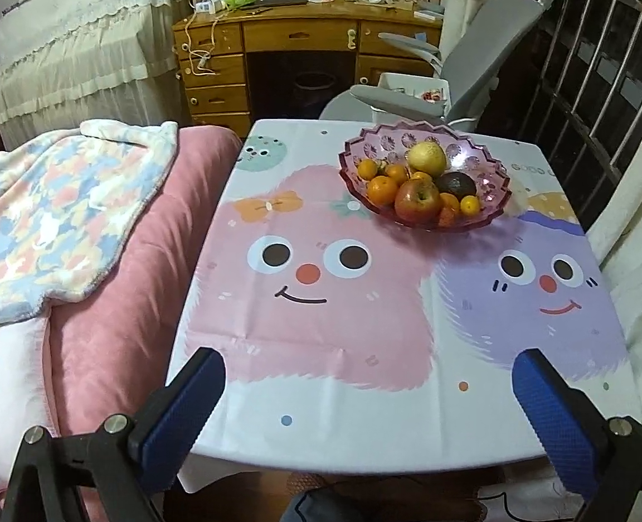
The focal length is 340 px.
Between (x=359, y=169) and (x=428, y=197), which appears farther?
(x=359, y=169)

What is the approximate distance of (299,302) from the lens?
0.450 metres

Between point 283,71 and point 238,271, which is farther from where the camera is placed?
point 283,71

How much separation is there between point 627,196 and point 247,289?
1.953 ft

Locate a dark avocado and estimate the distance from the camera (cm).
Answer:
(456, 183), 49.3 cm

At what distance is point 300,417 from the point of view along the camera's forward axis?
361 millimetres

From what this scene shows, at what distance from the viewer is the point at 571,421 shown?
2.47 inches

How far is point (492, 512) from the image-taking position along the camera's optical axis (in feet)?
2.218

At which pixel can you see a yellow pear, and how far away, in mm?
(427, 156), 516 mm

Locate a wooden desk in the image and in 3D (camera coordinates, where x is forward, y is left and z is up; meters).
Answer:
(300,38), at (1.211, 0.112, 0.915)

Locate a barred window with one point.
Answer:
[618,16]

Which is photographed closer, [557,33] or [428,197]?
[428,197]

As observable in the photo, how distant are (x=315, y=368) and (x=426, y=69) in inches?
53.02

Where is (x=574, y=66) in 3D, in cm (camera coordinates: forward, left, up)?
(63.5, -67.4, 54.0)

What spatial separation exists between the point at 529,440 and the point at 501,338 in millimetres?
144

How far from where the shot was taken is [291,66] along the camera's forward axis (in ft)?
5.556

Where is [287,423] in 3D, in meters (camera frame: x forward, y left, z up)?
(0.358, 0.042, -0.183)

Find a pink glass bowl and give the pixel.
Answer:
[498, 189]

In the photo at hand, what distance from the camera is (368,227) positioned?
0.522m

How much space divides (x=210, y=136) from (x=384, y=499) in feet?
3.763

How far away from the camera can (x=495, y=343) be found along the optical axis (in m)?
0.398

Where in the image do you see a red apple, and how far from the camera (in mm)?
(417, 200), 443 mm

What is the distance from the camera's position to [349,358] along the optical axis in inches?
15.80
